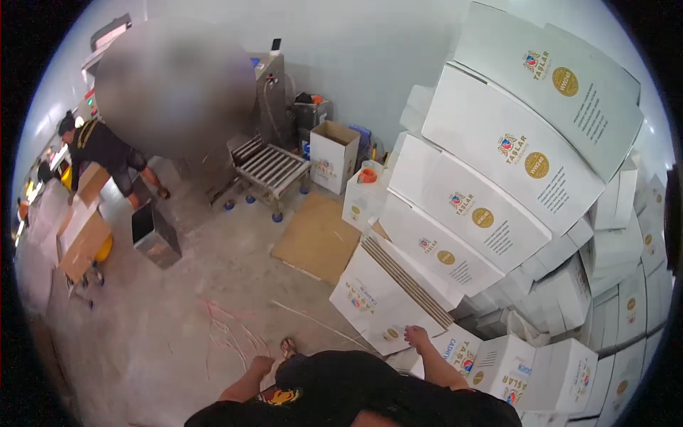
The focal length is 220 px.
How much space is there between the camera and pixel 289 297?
4.887 feet

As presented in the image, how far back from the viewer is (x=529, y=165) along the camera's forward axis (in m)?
0.432

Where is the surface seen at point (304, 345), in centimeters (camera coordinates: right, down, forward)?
(-26.2, 80.3, 122.4)

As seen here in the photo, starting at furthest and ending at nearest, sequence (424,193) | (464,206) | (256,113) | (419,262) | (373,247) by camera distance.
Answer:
(256,113) → (373,247) → (419,262) → (424,193) → (464,206)

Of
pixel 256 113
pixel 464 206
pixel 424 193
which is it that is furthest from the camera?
pixel 256 113

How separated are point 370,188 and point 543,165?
1.177 m

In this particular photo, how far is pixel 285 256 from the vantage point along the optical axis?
1.667 m

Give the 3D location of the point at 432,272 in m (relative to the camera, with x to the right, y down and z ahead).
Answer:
(0.371, 0.222, 0.868)

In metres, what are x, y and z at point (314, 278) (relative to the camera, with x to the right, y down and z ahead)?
(-0.227, 0.423, 1.562)

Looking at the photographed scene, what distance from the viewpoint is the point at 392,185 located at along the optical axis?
79.4 centimetres

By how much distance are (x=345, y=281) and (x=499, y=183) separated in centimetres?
99.0

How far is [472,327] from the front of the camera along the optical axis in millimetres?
1250

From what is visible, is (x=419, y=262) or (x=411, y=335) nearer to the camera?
(x=411, y=335)

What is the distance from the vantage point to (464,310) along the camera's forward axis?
1.219 metres

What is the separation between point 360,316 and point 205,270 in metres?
1.345

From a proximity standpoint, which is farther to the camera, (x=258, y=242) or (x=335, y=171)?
(x=335, y=171)

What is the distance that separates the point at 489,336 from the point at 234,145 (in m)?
2.447

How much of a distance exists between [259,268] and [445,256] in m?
1.377

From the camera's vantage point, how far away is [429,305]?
869 millimetres

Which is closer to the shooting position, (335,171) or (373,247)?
(373,247)

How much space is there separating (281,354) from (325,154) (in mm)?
1553

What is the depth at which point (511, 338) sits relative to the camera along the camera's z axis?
74.9cm

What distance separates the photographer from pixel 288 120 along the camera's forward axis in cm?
194.3
